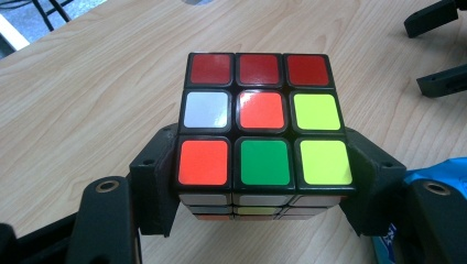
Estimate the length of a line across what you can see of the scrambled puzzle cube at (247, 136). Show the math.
Actual size ≈ 5.9 cm
Endpoints: (178, 136), (345, 136)
Size in pixels = 345 − 178 = 167 px
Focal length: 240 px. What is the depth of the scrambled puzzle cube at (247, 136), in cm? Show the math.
Depth = focal length × actual size ÷ size in pixels = 240 × 5.9 ÷ 167 = 8.5 cm
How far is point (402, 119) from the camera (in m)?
0.205
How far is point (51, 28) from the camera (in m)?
1.125
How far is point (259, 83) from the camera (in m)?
0.093
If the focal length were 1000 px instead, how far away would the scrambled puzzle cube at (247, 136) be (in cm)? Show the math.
Depth = focal length × actual size ÷ size in pixels = 1000 × 5.9 ÷ 167 = 35.3 cm
